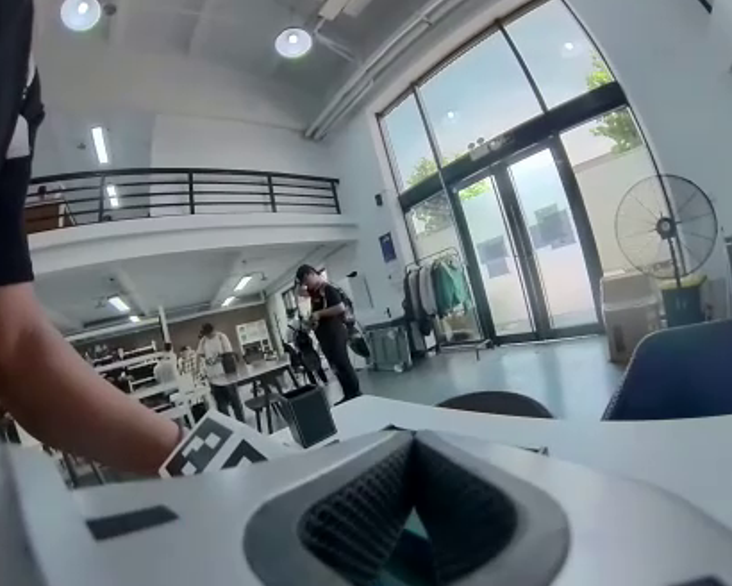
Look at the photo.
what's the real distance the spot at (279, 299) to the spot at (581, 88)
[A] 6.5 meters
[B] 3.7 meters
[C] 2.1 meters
[A] 6.5 meters
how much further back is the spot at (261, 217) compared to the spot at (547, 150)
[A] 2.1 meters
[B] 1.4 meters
[B] 1.4 meters
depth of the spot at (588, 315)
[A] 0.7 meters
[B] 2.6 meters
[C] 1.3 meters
[B] 2.6 meters
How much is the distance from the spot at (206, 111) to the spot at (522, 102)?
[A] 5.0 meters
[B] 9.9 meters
[A] 5.0 meters
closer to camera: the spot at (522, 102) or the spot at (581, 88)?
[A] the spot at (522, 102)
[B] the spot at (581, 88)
[B] the spot at (581, 88)
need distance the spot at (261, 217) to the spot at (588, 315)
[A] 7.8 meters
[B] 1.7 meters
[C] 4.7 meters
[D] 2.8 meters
[C] 4.7 meters
